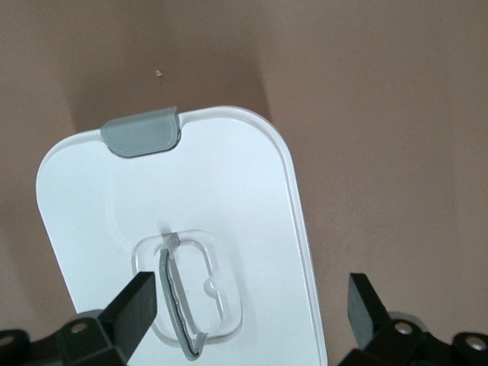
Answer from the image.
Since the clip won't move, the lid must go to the left in the image to meet it.
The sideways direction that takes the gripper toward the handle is left.
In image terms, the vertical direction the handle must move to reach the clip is up.
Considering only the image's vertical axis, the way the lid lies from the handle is up.
